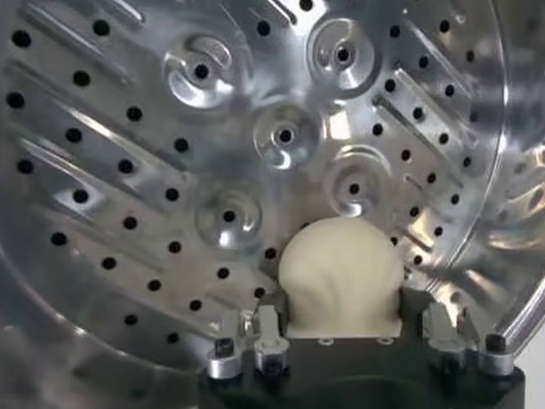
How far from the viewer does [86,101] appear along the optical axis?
7.58 inches

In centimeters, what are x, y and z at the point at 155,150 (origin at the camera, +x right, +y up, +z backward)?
(-5.5, 2.6, -20.5)

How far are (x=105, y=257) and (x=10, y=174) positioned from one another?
0.176 feet

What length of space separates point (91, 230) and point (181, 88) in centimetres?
8.0

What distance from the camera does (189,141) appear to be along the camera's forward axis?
207 mm

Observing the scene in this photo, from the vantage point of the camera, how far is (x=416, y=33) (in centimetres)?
21.7

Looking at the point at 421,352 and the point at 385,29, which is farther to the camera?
the point at 385,29

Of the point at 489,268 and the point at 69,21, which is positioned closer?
the point at 69,21

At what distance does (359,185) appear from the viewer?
23.3cm

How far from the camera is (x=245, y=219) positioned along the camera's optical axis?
224 mm

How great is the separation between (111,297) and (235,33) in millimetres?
143

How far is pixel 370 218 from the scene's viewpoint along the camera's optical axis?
0.787 feet

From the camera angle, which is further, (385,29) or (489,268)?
(489,268)

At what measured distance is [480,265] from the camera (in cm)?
24.2

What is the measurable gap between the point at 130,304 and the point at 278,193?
0.095 meters

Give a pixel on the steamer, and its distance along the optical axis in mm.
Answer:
[110,156], 201 mm

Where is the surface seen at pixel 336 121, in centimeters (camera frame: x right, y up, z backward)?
(3.5, 4.4, -22.0)

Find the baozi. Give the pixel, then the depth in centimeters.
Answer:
(341,277), 22.1 centimeters

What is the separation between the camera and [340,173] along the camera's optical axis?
0.229 m
